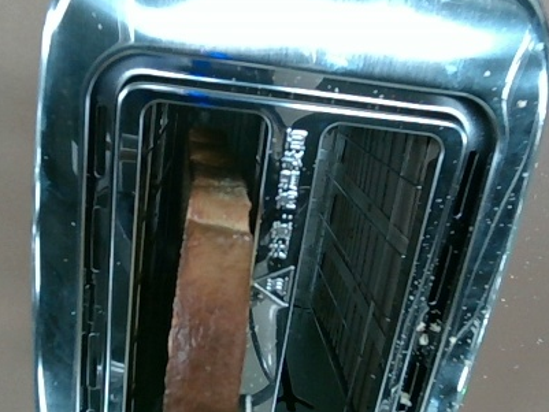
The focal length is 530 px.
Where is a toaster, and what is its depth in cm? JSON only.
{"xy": [364, 54], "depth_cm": 14.4}
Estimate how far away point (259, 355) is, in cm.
17.7
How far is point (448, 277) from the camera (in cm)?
17.0
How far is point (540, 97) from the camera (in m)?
0.152
